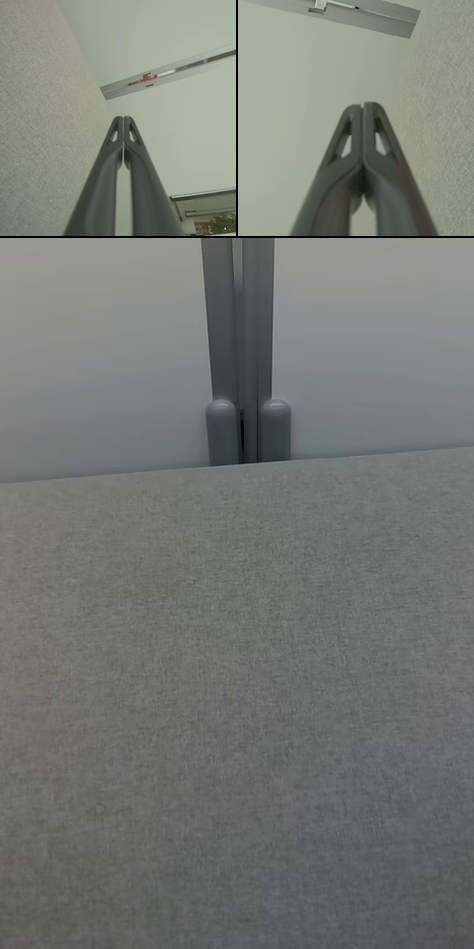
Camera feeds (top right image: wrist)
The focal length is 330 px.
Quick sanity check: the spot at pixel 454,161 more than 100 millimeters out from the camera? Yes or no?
Yes
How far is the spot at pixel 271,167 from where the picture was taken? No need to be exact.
About 1039 millimeters
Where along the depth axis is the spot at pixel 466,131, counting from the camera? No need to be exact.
About 262 millimeters
